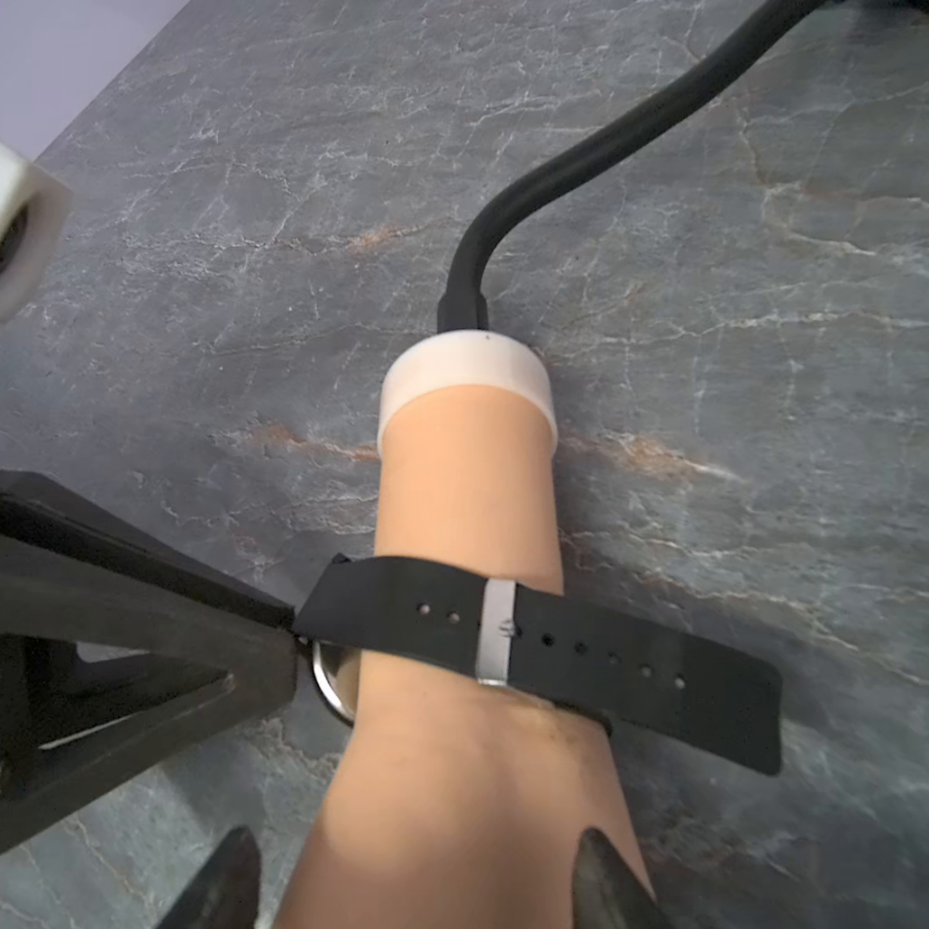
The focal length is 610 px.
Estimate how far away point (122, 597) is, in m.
0.114
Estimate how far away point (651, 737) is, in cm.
13.9
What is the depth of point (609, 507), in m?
0.168
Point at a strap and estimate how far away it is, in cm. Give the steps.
Pixel: (602, 662)
Endpoints: (537, 695), (567, 598)
Size in pixels = sqrt((567 - 537)**2 + (695 - 598)**2) = 102 px
Real size ~ 1.7 cm
Depth = focal length * real size / size in pixels = 610 * 1.7 / 102 = 10.2 cm
